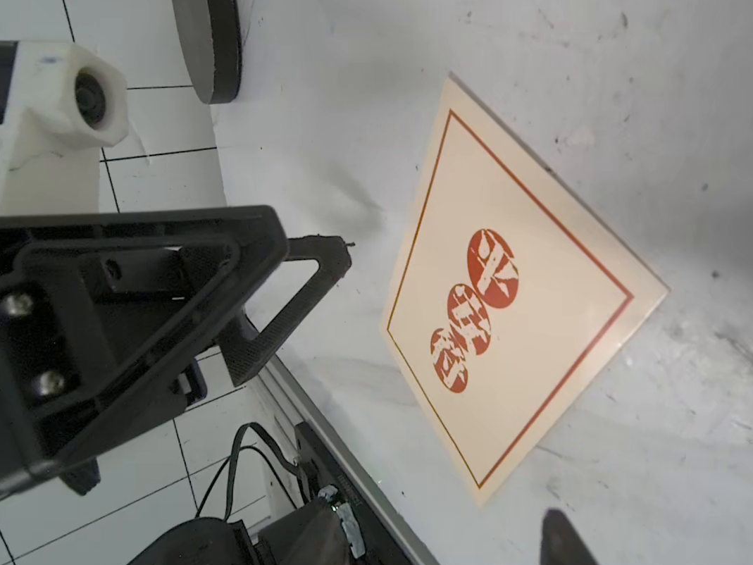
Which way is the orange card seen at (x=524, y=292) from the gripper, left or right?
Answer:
right
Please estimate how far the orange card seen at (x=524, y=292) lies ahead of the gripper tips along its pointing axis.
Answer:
approx. 7.8 centimetres
